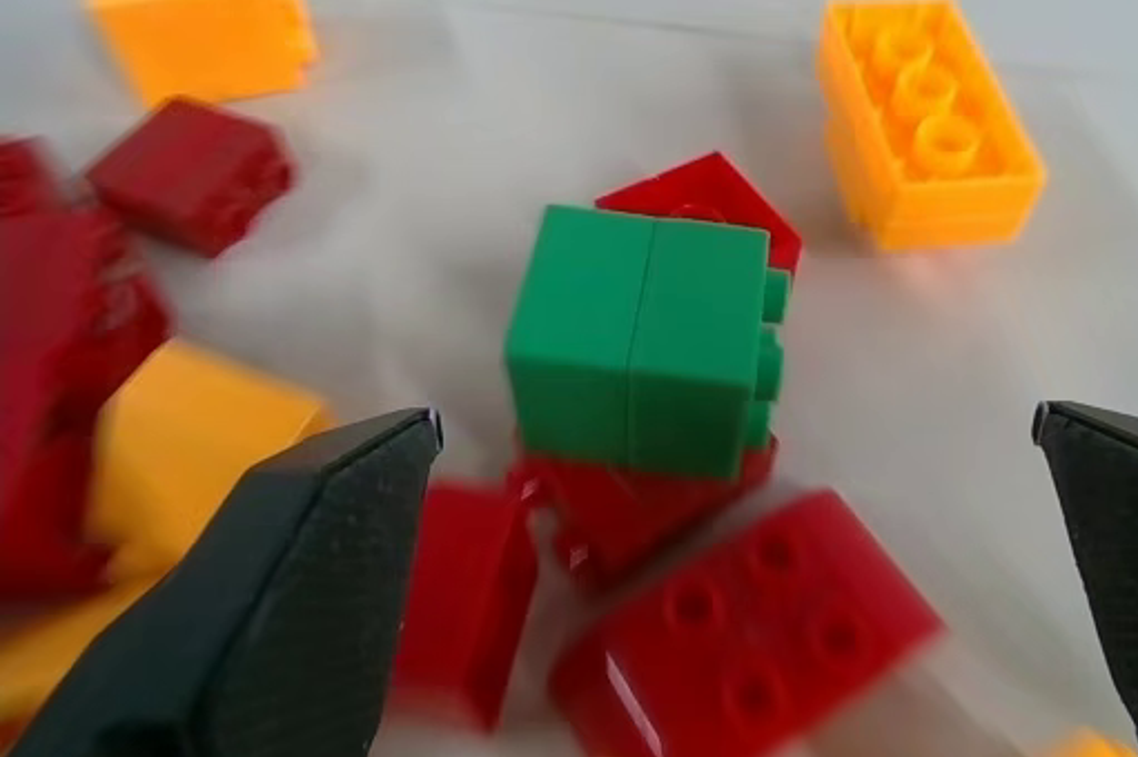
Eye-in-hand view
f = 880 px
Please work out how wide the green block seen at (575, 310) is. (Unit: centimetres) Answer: 1.8 centimetres.
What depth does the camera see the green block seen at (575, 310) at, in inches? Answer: 5.2 inches.
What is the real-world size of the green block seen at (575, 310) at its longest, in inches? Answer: 1.6 inches.
